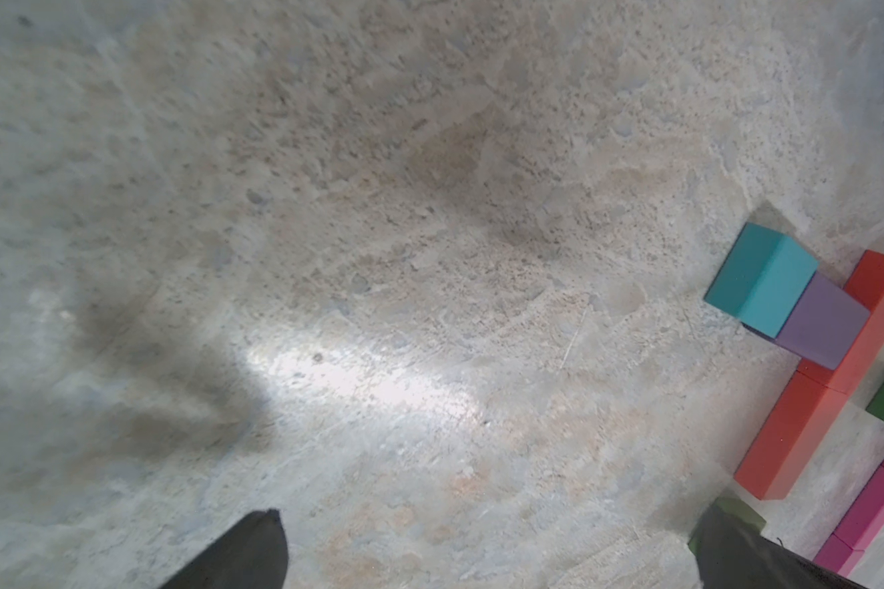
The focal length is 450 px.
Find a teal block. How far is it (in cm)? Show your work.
Pixel: (761, 280)
Edges: (726, 257), (798, 298)
Apparent size = √((798 − 726)² + (298 − 257)²) = 83 px
Actual size ≈ 3.0 cm
Depth = focal length × actual size ÷ apparent size = 450 × 3.0 ÷ 83 = 16.3 cm
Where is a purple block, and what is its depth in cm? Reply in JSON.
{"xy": [824, 325], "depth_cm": 17.6}
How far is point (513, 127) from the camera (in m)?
0.105
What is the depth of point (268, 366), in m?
0.099
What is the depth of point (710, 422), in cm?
19.4
